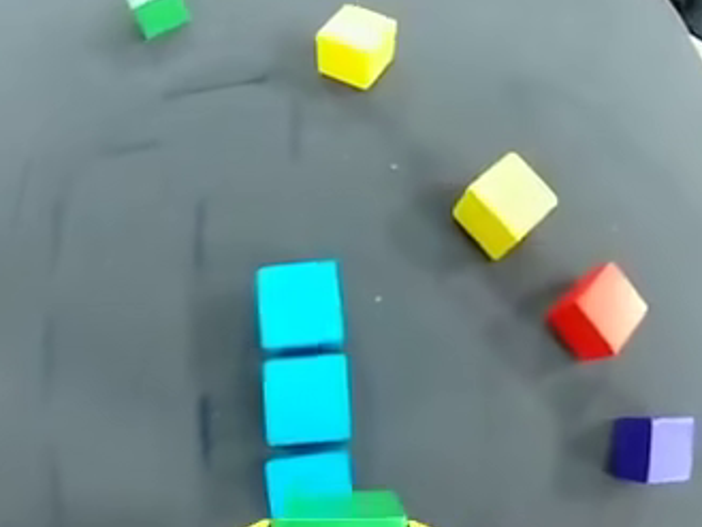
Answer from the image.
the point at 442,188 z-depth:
21.6 cm.
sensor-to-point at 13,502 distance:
15.9 cm.
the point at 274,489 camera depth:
14.3 cm.
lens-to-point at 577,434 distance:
18.1 cm.
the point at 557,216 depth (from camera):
21.5 cm.
